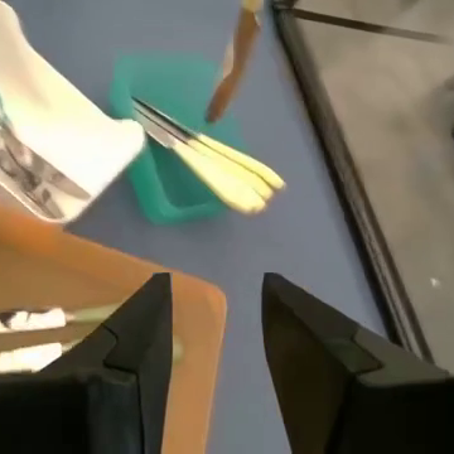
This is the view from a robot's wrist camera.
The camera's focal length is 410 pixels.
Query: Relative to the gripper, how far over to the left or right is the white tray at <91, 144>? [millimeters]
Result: Left: 99 millimeters.
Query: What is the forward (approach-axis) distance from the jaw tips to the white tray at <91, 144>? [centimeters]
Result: ~30.9 centimeters.
